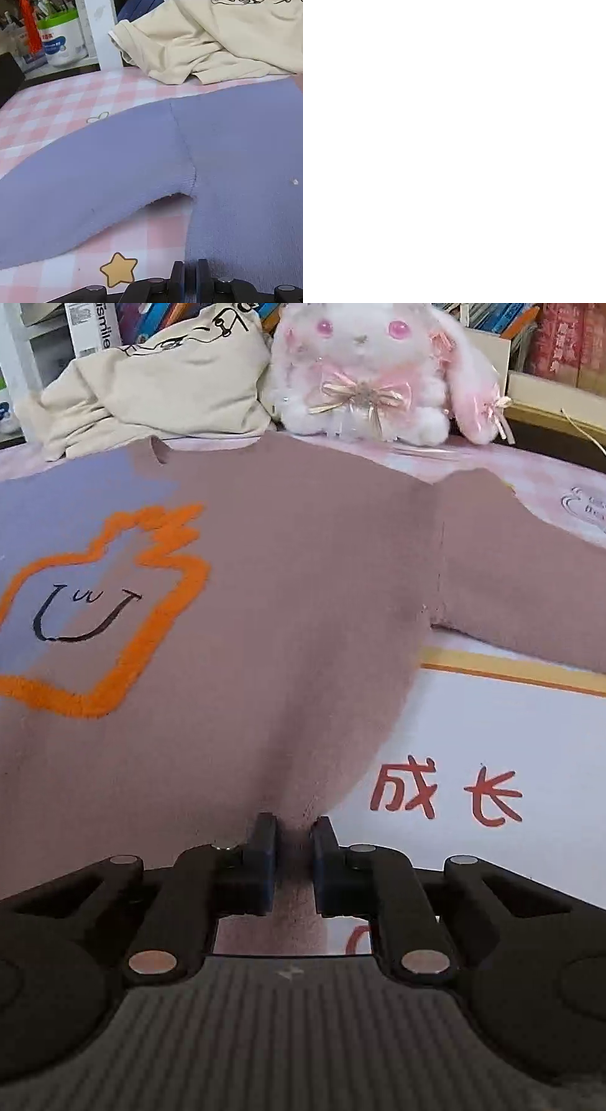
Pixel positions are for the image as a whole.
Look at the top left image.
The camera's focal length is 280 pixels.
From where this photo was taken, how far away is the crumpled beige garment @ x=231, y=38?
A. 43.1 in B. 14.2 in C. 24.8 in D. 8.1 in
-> B
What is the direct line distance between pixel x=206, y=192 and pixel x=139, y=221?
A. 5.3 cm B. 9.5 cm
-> A
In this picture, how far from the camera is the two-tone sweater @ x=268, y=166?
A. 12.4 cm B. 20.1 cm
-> B
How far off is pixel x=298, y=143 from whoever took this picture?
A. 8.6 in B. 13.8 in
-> A
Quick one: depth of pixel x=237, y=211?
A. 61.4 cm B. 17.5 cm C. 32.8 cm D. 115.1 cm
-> B
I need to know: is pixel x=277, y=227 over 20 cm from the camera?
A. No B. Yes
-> A
